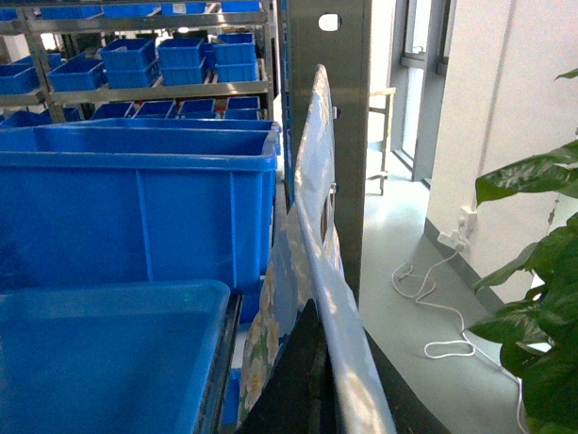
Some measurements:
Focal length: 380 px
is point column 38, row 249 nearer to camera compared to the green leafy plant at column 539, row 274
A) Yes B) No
A)
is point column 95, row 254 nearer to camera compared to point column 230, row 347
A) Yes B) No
B)
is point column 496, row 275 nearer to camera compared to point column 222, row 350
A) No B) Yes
A)
